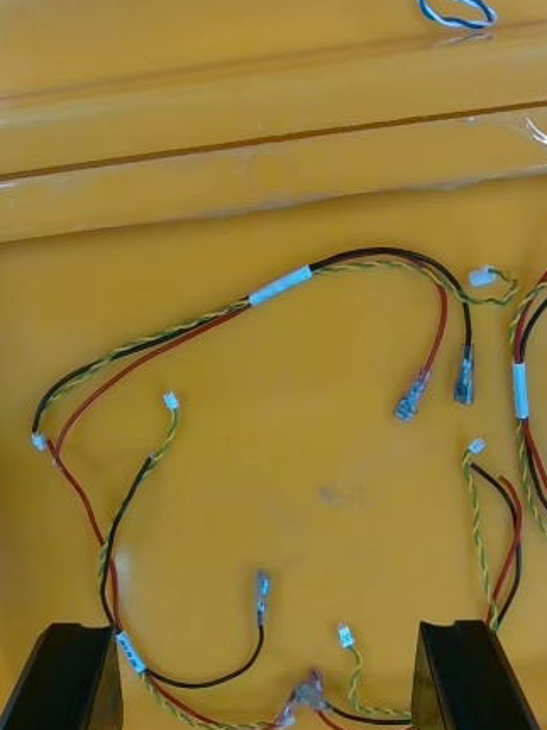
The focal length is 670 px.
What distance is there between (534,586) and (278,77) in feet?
0.787

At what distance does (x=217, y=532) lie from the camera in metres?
0.281

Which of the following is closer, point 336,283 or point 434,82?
point 434,82

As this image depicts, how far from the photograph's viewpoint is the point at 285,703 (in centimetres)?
31.8

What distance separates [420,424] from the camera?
10.25 inches

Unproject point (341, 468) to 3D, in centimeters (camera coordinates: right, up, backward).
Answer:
(2.7, -4.0, -26.8)

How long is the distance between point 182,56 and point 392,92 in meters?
0.086

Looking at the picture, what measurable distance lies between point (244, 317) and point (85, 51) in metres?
0.104

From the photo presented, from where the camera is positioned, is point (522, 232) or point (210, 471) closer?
point (522, 232)

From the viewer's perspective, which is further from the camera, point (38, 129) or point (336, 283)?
point (336, 283)

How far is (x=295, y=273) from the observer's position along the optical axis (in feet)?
0.766

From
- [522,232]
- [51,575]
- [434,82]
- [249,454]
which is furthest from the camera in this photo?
[51,575]

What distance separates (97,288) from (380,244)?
10.2cm

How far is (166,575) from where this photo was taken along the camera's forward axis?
28.9 centimetres

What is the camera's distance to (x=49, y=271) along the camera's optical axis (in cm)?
23.6

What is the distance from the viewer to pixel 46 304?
0.791 feet

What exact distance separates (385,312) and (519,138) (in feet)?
0.308

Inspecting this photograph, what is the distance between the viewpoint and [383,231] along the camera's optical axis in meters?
0.230

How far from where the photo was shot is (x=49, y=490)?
0.893 ft

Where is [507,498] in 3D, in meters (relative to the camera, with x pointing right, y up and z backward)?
(0.094, -0.054, -0.274)

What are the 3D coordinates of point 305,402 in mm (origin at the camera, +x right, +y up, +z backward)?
(12, -14, -257)

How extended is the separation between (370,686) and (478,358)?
0.543ft

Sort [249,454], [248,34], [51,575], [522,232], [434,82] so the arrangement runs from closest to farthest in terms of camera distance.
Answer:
1. [434,82]
2. [248,34]
3. [522,232]
4. [249,454]
5. [51,575]
